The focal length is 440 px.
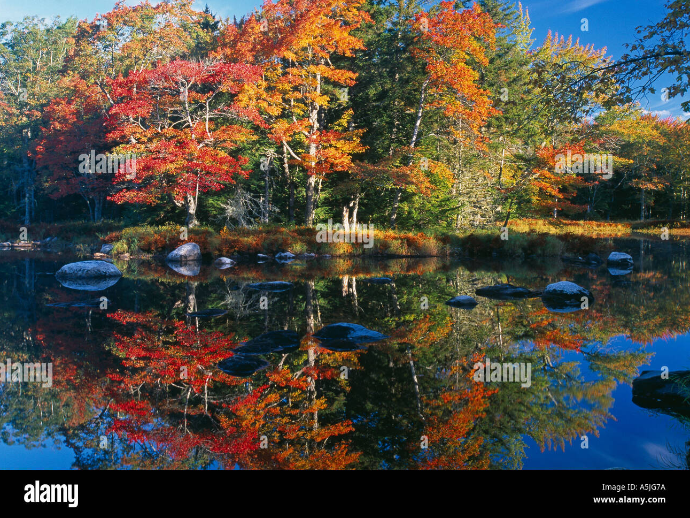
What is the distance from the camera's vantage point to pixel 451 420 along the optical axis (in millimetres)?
3940

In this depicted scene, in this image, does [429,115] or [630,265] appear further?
[429,115]

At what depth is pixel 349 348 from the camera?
6015mm

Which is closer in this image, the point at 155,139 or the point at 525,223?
the point at 155,139

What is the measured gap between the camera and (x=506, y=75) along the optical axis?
31947 mm

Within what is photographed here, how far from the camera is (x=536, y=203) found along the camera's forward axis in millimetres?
31024

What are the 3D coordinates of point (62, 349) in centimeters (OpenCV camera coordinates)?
(-390, 125, 610)

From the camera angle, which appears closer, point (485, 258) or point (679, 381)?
point (679, 381)

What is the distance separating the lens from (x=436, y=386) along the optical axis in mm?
4696

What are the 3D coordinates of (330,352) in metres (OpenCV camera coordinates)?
(-0.20, 1.23, 5.80)

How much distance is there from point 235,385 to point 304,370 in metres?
0.82

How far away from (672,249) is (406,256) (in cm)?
1483

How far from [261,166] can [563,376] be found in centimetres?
2043

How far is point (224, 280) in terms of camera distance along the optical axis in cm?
1293

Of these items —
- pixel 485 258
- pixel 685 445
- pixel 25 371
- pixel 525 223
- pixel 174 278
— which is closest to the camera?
pixel 685 445

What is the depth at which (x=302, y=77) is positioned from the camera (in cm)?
2198

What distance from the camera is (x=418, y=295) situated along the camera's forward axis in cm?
1010

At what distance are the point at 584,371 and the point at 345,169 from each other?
732 inches

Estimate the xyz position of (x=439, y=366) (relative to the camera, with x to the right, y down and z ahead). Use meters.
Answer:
(1.12, 1.28, 5.27)

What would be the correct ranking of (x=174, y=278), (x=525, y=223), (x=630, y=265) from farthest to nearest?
(x=525, y=223) > (x=630, y=265) > (x=174, y=278)

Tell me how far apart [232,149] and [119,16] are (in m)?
10.3

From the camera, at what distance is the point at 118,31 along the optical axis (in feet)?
85.9

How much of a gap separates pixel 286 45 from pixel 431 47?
6903mm
